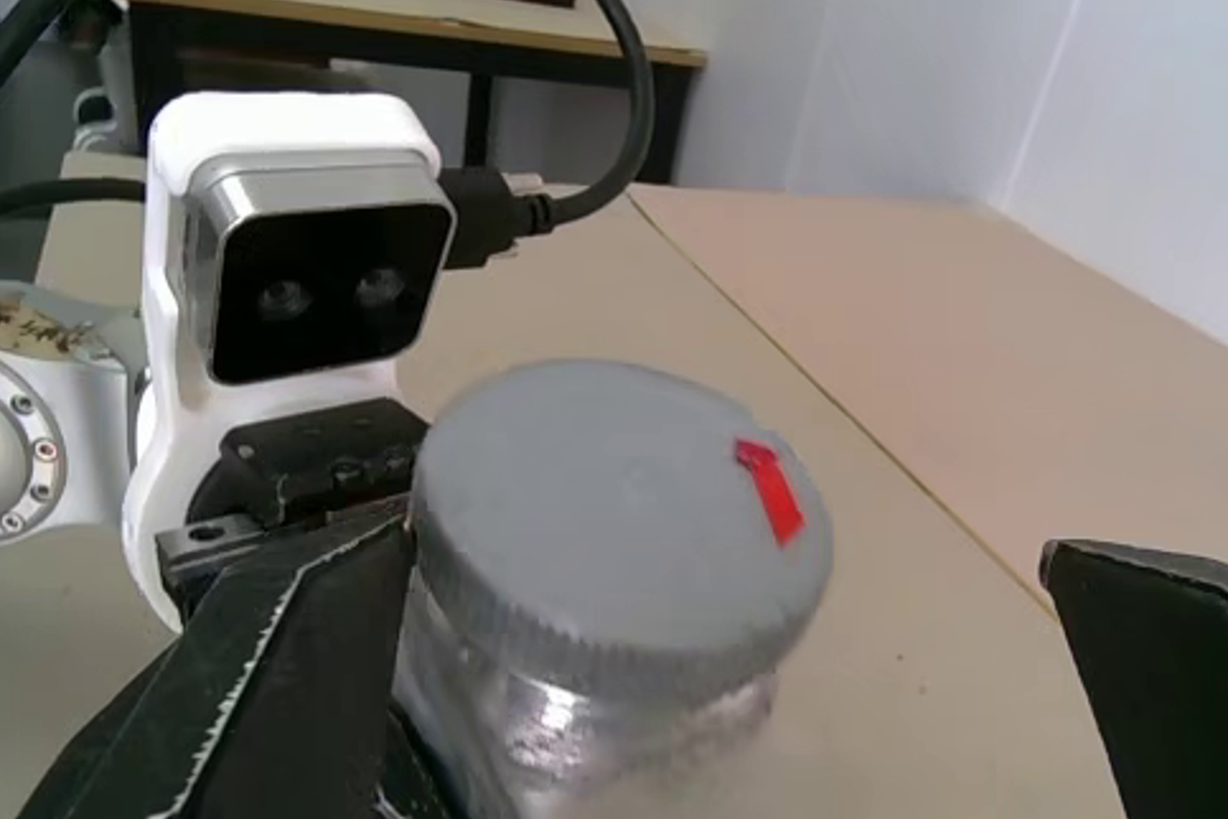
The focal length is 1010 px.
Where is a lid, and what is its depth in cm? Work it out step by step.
Position in the image: (611, 540)
Edge pixels: (418, 466), (818, 599)
Size in pixels = sqrt((818 - 418)^2 + (599 - 466)^2) = 422 px
Actual size: about 4.6 cm
Depth = focal length * actual size / size in pixels = 1010 * 4.6 / 422 = 11.0 cm
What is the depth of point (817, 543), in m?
0.11
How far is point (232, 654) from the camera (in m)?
0.07
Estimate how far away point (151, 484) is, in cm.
18.8
